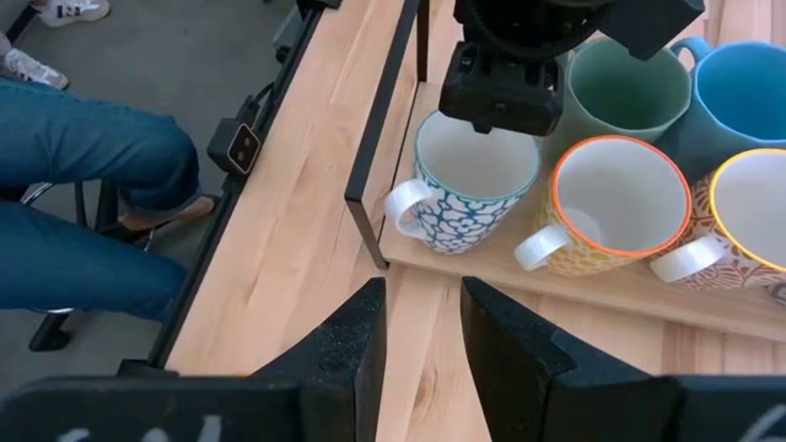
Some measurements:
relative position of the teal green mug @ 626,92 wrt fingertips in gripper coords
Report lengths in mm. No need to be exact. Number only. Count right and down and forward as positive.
[188, -43, 255]
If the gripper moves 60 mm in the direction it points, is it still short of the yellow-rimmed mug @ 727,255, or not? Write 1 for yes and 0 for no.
1
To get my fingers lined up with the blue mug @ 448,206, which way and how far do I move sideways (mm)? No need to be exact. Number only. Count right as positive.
26
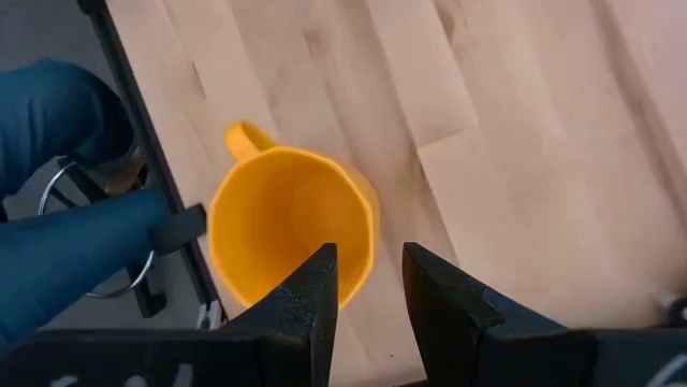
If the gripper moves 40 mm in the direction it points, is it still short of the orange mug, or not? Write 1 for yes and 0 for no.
1
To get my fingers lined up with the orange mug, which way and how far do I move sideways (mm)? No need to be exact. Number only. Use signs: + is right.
-59
